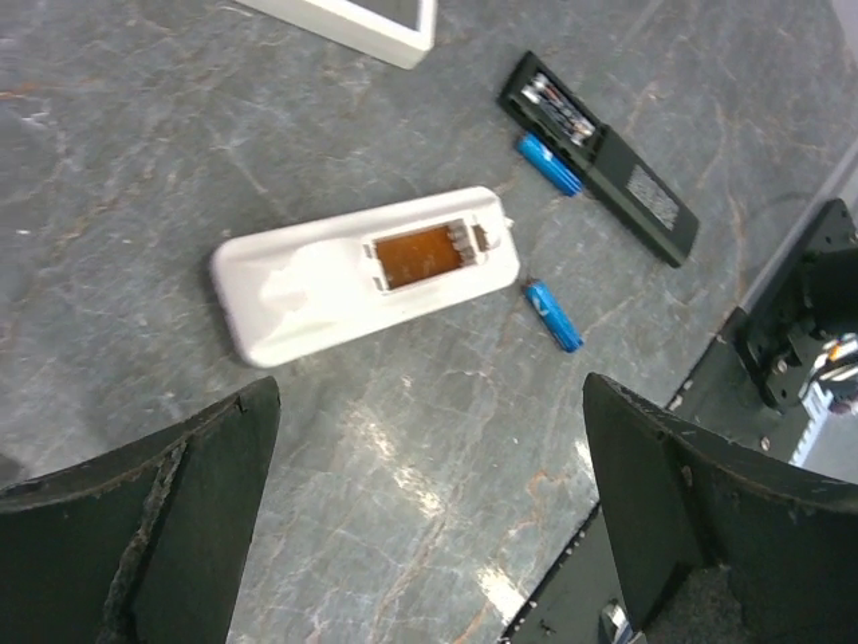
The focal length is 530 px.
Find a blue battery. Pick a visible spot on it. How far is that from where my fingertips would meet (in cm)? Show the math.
Where the fingertips would meet: pixel (428, 392), depth: about 14.9 cm
Blue battery: pixel (538, 294), depth: about 26.6 cm
Forward = object depth - fingertip depth = 26.6 - 14.9 = 11.7 cm
Right of the fingertips: about 5.3 cm
Down from the fingertips: about -3.4 cm
Distance = sqrt(forward^2 + right^2 + down^2) = sqrt(11.7^2 + 5.3^2 + (-3.4)^2) = 13.3 cm
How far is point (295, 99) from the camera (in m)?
0.22
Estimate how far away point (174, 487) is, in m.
0.09
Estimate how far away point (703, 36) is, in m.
0.38
